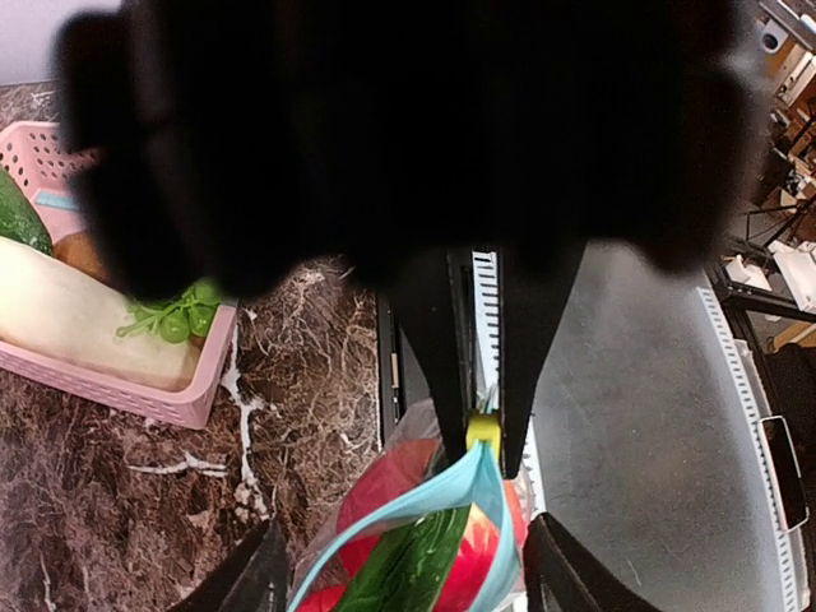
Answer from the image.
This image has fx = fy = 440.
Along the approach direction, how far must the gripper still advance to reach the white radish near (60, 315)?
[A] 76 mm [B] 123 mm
[B]
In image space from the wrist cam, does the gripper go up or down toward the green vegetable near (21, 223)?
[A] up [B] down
[A]
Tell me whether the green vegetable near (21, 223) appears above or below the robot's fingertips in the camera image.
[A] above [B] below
[A]
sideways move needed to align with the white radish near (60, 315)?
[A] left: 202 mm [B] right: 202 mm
[A]
